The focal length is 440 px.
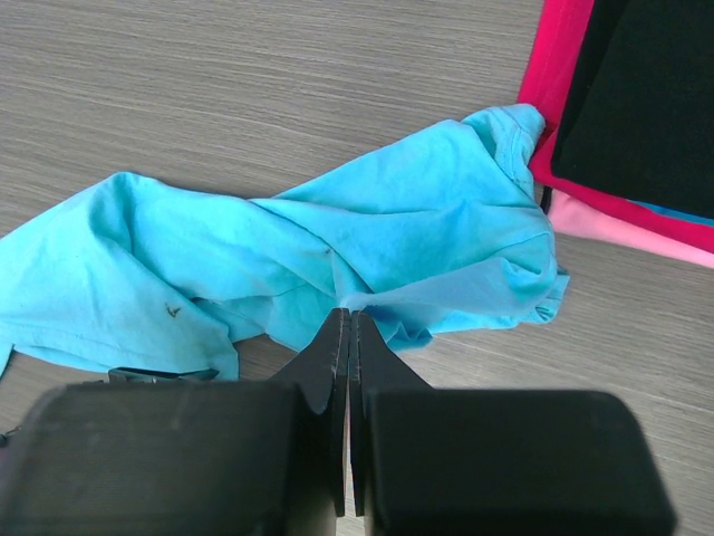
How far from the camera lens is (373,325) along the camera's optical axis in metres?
0.126

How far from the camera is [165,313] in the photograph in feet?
1.120

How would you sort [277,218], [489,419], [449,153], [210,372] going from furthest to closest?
[210,372], [277,218], [449,153], [489,419]

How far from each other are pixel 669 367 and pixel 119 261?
15.84 inches

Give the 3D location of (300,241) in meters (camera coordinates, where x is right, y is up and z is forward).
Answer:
(-0.041, 0.018, 0.312)

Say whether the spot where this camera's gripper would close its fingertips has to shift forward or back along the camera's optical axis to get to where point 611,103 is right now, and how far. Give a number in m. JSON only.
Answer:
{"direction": "forward", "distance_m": 0.058}

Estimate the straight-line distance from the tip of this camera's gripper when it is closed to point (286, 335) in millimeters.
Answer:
187

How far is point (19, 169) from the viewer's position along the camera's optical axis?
0.400 m

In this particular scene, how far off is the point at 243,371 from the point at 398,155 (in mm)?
211

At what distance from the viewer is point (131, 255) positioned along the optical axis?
13.29 inches

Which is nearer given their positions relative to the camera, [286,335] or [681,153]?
[681,153]

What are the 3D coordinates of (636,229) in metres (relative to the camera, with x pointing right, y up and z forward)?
(0.176, 0.024, 0.274)

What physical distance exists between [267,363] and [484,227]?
0.199 m

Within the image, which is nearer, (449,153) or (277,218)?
(449,153)

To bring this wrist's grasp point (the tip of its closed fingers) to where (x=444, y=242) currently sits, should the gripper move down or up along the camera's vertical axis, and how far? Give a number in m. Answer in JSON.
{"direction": "up", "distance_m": 0.035}

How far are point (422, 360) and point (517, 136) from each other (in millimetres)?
168

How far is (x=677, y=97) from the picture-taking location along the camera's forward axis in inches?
7.89

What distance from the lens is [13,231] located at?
0.386 m

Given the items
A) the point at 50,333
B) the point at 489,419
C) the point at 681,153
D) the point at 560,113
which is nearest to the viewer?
the point at 489,419

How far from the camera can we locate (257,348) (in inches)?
13.96

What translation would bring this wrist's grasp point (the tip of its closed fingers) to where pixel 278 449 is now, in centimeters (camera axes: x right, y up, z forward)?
(-0.4, 0.2, -11.2)

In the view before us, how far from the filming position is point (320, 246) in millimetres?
310

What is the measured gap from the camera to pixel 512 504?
3.0cm

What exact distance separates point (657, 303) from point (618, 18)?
184 mm

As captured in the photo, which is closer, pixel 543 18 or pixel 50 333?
pixel 543 18

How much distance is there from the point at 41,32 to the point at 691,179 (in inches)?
20.12

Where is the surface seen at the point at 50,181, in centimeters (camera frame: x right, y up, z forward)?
(-28.0, 7.8, 39.3)
